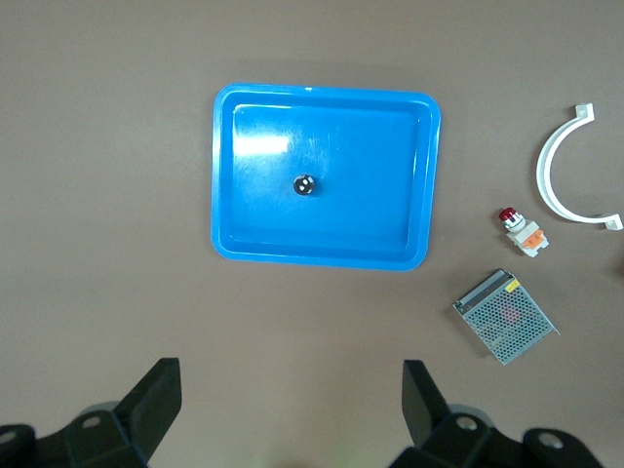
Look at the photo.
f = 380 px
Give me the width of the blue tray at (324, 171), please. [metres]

0.332 m

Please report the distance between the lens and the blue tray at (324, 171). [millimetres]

592 mm

